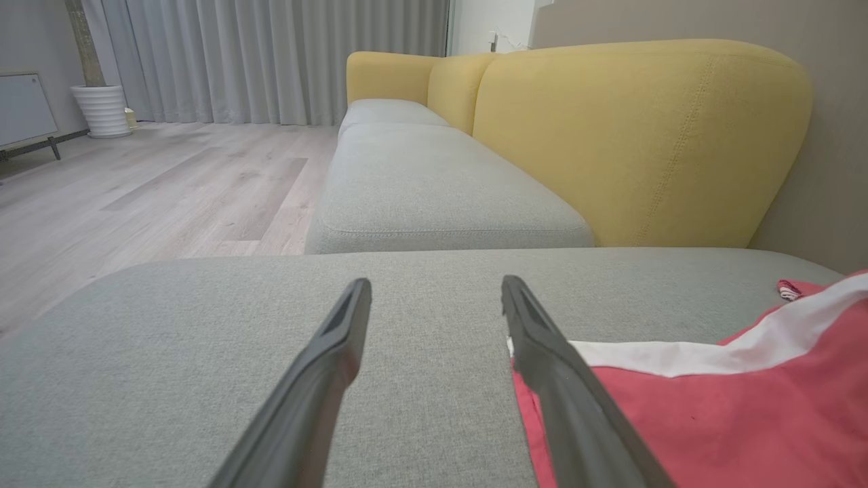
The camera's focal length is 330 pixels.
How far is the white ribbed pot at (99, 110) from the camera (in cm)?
224.7
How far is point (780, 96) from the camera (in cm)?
51.2
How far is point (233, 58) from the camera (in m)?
3.017
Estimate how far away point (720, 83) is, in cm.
50.4
